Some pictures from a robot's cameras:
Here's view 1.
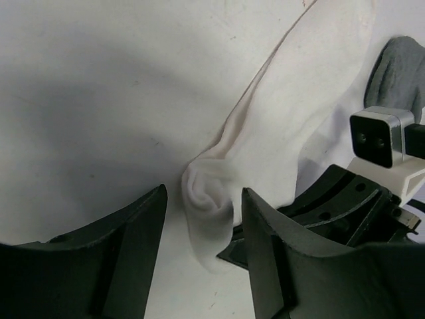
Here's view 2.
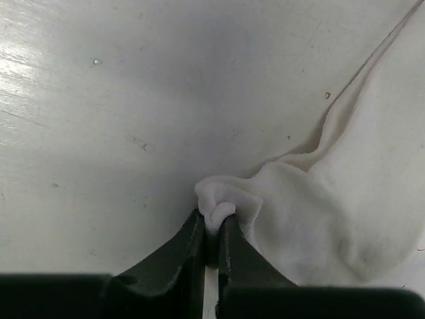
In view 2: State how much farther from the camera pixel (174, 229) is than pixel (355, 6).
2.8 centimetres.
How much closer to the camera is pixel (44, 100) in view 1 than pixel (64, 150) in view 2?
2.3 centimetres.
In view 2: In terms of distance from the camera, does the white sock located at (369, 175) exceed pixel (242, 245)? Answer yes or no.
Yes.
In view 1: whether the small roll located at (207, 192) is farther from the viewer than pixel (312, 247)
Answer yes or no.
Yes.
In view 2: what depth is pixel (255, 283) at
7.2 centimetres.
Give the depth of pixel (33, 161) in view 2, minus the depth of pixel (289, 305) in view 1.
5.4 centimetres.
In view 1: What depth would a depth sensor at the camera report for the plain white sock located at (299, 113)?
20.1 centimetres.
